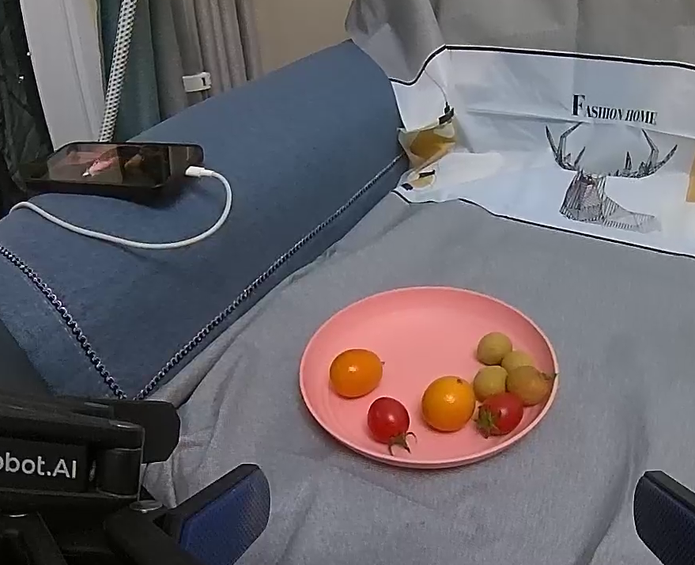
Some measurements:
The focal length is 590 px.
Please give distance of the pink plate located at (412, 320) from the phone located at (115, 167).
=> 29.1 cm
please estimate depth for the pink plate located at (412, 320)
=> 51.8 cm
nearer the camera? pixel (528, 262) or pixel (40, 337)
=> pixel (40, 337)
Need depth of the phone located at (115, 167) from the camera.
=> 47.2 cm
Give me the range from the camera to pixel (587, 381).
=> 44.4 cm
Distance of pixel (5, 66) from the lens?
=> 167.4 cm
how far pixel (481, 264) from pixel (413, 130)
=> 22.2 cm
